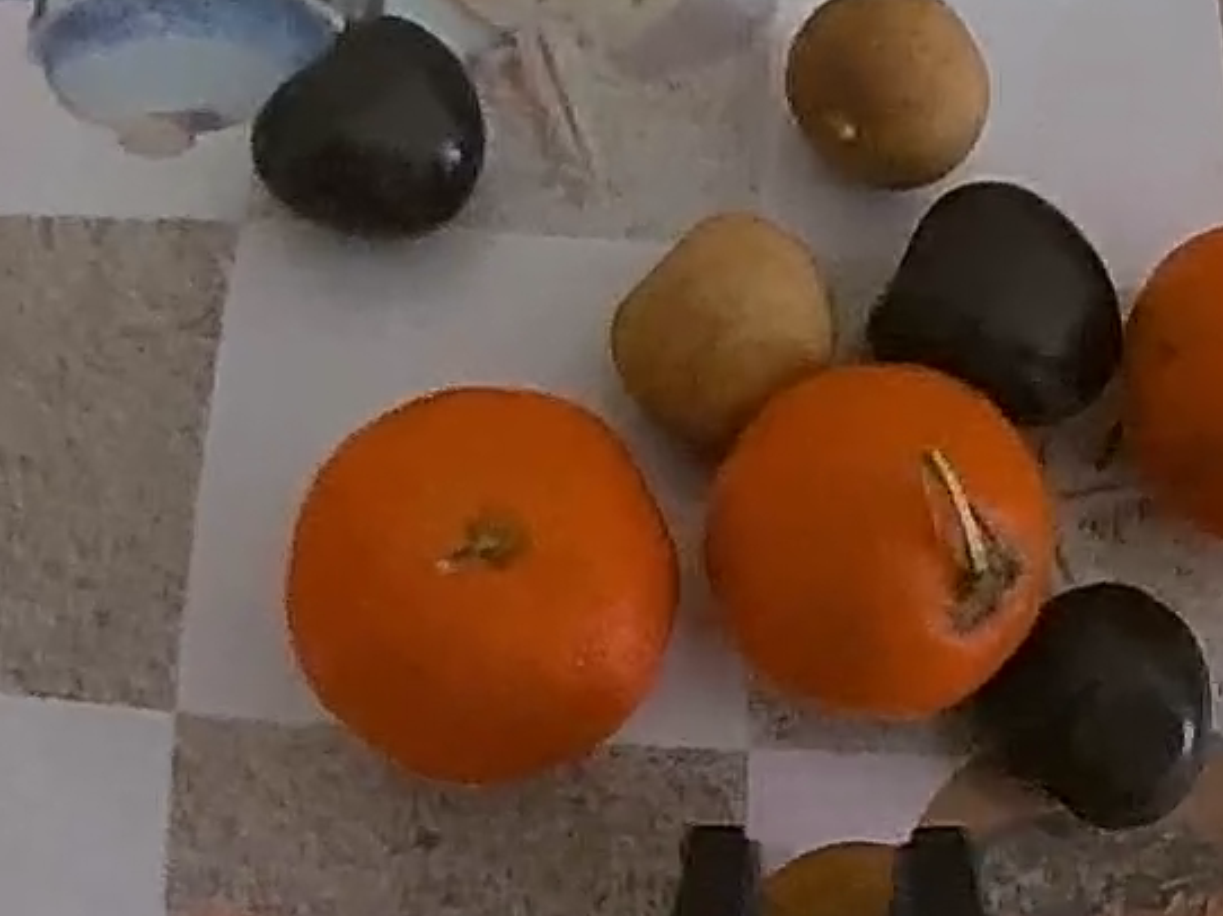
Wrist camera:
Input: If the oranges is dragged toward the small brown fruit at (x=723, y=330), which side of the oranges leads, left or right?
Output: right
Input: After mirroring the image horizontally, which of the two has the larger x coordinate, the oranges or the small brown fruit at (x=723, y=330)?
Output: the oranges
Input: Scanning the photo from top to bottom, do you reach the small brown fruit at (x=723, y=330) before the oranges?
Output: yes
